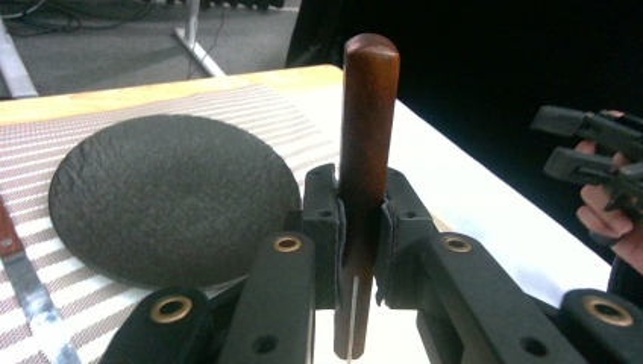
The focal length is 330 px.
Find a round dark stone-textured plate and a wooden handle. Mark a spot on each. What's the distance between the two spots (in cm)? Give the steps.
Round dark stone-textured plate: pixel (173, 190), depth ≈ 30.8 cm
Wooden handle: pixel (372, 56), depth ≈ 7.3 cm
Difference in the image plane ≈ 15.4 cm
Depth difference = 30.8 - 7.3 = 23.5 cm
Straight-line distance = sqrt(difference in the image plane^2 + depth difference^2) = sqrt(15.4^2 + 23.5^2) = 28.1 cm
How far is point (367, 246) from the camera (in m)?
0.090
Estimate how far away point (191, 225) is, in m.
0.290
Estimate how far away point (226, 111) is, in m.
0.437
